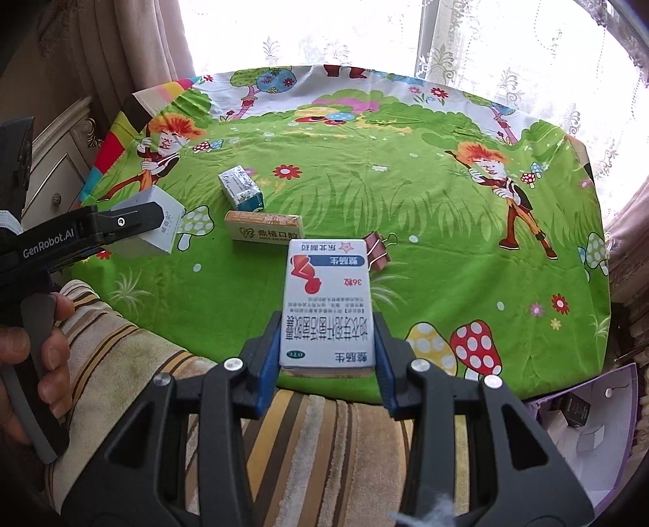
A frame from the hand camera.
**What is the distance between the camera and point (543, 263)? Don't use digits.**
Twenty-three centimetres

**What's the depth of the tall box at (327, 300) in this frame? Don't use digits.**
Eleven centimetres

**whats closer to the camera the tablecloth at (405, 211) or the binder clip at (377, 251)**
The binder clip

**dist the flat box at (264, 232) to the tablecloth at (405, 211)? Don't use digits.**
Sixteen centimetres

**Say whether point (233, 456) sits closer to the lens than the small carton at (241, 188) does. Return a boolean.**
True

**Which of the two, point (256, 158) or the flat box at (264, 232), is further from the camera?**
Point (256, 158)

